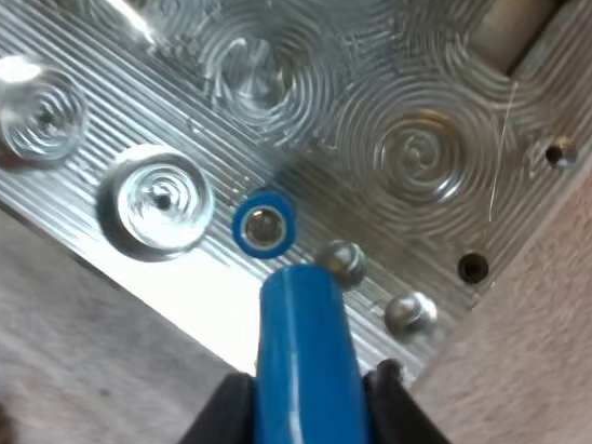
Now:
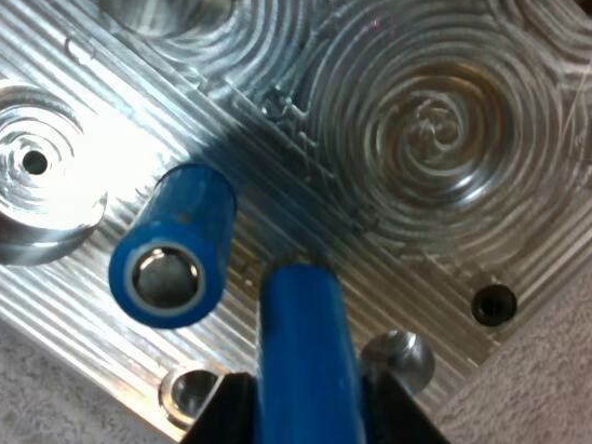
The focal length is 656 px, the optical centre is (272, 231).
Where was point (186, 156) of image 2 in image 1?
[262, 182]
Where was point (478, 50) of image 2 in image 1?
[437, 101]
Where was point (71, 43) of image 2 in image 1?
[192, 120]
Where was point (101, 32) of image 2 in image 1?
[209, 112]
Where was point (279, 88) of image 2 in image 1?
[317, 135]
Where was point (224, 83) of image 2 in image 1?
[283, 136]
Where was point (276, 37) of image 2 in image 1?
[313, 105]
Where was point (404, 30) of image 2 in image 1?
[390, 94]
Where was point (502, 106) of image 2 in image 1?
[458, 135]
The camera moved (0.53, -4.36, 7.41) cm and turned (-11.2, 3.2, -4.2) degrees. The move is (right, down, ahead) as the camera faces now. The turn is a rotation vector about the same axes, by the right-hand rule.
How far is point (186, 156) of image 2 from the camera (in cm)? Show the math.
Match in image 1: (262, 182)
Lens distortion: small
With the camera's turn undone = (262, 182) rotated by (11.2, -3.2, 4.2) degrees = (233, 47)
Shift in y = 47 − 156 = -109 px
Pixels from centre = 47 − 231 = -184 px
Depth = (focal length × move down − pixels from centre × move ahead) / shift = (656 × (-4.36) − (-184) × 7.41) / (-109) = (-2860.16 − (-1363.44)) / (-109) = -1496.72 / (-109) = 13.7 cm
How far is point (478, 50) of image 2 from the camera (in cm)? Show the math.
Match in image 1: (437, 101)
Lens distortion: small
With the camera's turn undone = (437, 101) rotated by (11.2, -3.2, 4.2) degrees = (421, -25)
Shift in y = -25 − 50 = -75 px
Pixels from centre = -25 − 231 = -256 px
Depth = (focal length × move down − pixels from centre × move ahead) / shift = (656 × (-4.36) − (-256) × 7.41) / (-75) = (-2860.16 − (-1896.96)) / (-75) = -963.2 / (-75) = 12.8 cm
